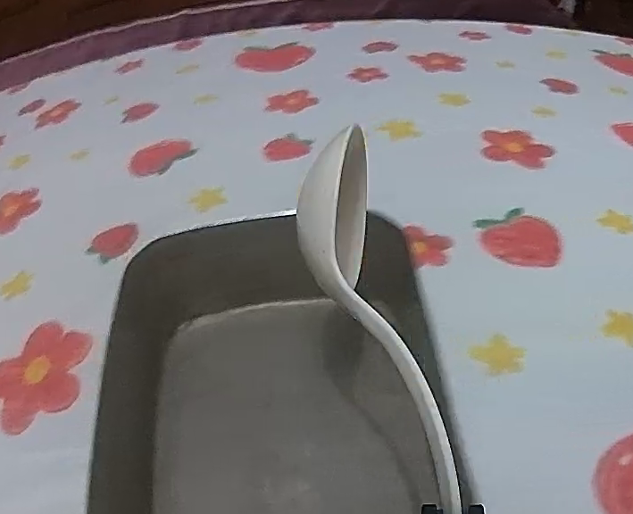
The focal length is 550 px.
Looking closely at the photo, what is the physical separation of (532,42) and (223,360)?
0.512m

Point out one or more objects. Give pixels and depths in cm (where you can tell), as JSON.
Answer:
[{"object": "long white ladle", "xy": [338, 217]}, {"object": "grey metal tray", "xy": [276, 458], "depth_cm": 21.2}]

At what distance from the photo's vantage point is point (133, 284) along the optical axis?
228 millimetres

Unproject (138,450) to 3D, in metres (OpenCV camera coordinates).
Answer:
(-0.074, 0.072, 0.204)

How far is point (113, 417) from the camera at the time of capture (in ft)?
0.621

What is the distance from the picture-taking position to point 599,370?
0.230 m

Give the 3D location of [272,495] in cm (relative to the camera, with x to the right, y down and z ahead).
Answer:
(-2.0, 9.1, 20.0)

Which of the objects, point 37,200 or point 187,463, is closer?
point 187,463

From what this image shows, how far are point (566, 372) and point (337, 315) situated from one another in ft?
0.369

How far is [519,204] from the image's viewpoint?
0.328 meters

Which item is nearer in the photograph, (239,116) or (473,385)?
(473,385)

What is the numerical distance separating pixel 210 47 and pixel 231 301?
421 mm

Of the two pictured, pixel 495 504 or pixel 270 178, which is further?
pixel 270 178

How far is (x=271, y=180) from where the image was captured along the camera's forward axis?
364mm

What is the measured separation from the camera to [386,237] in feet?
0.774

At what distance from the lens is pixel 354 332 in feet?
0.841

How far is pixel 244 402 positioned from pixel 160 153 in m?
0.247

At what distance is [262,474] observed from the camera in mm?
207
